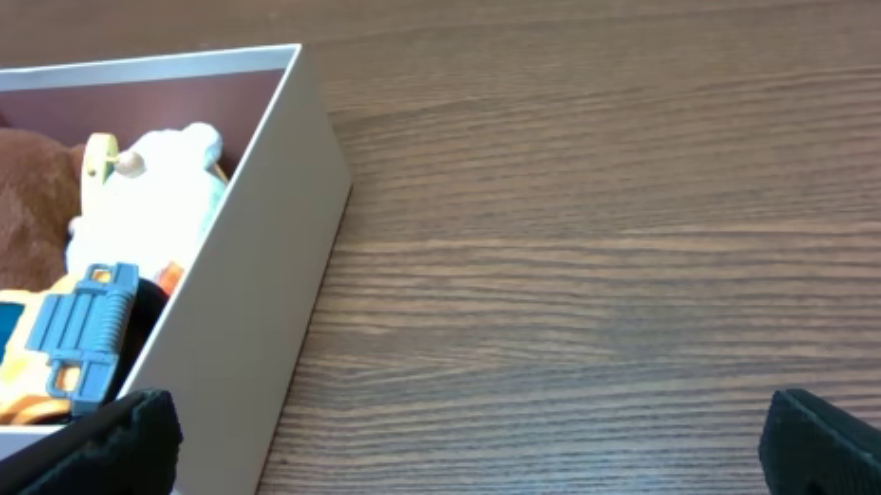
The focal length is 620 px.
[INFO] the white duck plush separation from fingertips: 223 millimetres
